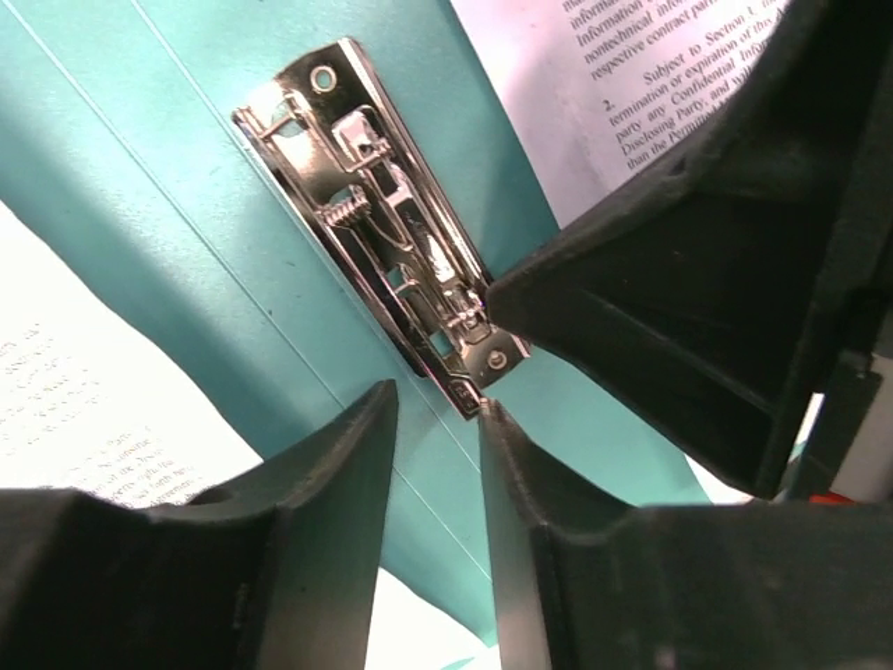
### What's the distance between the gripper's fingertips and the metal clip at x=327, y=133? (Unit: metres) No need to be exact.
0.07 metres, roughly.

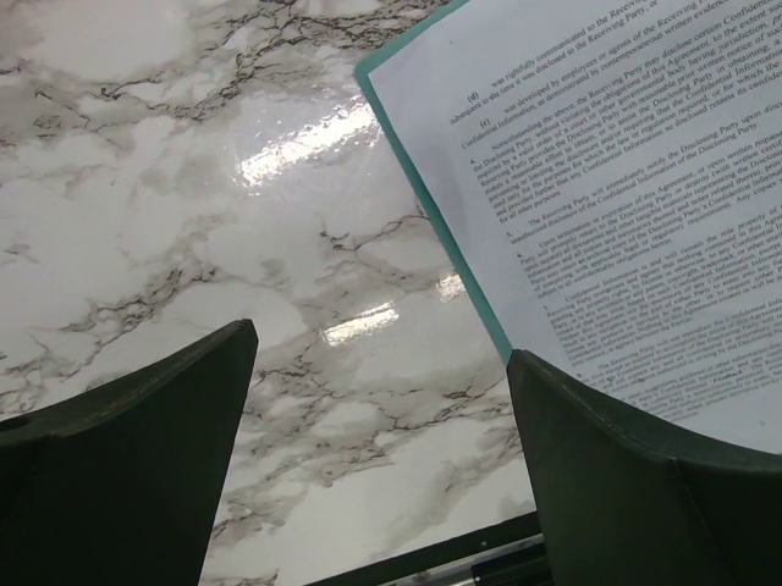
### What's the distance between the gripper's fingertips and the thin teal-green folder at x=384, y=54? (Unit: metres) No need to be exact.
0.16 metres, roughly.

